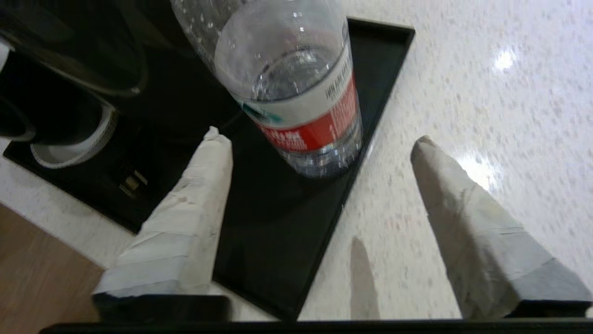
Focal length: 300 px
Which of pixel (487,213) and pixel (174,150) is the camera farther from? Pixel (174,150)
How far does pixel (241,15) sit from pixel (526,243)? Around 11.0 cm
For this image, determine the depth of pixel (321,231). Around 22.2 cm
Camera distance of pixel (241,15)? Around 10.6 cm
